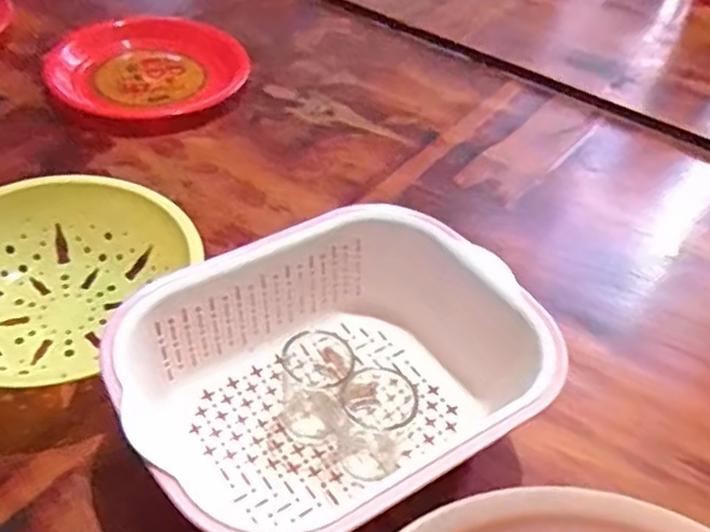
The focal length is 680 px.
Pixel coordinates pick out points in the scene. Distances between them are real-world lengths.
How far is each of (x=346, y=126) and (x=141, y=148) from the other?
26.0 centimetres

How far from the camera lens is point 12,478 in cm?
49.4

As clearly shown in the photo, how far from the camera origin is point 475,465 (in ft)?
1.793

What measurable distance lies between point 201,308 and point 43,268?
23.0 cm

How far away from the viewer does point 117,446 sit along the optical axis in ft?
1.708

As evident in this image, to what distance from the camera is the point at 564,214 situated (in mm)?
807

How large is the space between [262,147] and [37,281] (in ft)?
1.059

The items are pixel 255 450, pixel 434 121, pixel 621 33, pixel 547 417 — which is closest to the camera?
pixel 255 450

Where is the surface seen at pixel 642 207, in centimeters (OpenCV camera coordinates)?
(33.1, -6.6, 83.4)

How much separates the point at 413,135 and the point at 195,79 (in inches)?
12.19

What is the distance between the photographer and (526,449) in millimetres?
569

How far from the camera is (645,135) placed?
0.954m

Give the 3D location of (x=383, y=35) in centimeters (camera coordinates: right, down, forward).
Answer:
(3.9, -34.5, 106.8)

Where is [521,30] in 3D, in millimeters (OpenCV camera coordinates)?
(252, -359, 1110)

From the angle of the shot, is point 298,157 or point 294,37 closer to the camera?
point 298,157

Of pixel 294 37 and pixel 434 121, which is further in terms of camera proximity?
pixel 294 37

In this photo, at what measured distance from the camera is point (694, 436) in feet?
1.941

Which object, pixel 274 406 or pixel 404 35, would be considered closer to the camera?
pixel 274 406

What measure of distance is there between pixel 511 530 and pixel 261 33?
0.881 meters

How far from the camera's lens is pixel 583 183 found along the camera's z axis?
857 mm

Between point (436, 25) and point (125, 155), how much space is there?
0.516 meters

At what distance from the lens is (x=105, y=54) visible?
95.9 centimetres

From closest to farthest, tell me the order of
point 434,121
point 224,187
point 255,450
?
point 255,450 < point 224,187 < point 434,121
